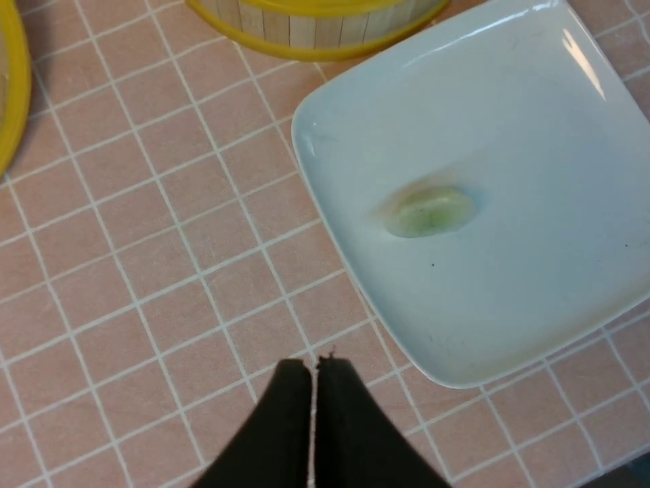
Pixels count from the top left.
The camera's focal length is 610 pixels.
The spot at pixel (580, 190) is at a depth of 449 millimetres.
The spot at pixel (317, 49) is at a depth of 442 millimetres.
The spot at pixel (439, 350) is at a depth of 420 millimetres.
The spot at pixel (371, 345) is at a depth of 422 millimetres.
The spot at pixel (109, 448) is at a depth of 398 millimetres.
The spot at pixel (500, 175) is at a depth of 448 millimetres.
